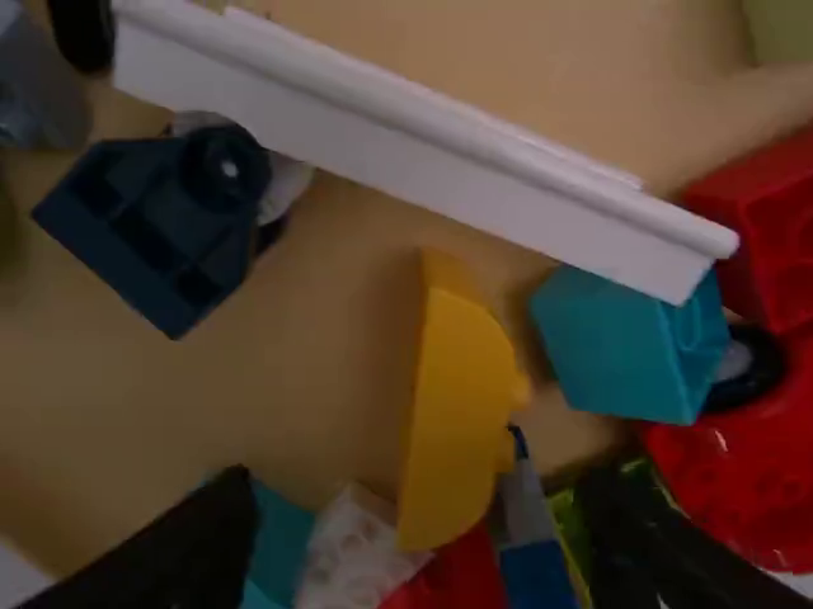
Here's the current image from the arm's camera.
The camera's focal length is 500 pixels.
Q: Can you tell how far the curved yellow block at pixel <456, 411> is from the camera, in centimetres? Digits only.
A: 10.1
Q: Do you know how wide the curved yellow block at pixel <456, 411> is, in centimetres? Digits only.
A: 2.2
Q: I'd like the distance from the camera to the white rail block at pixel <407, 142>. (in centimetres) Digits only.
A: 7.5
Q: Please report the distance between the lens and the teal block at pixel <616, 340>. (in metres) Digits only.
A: 0.105
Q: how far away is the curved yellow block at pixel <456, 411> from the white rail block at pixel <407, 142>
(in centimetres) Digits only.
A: 5.4
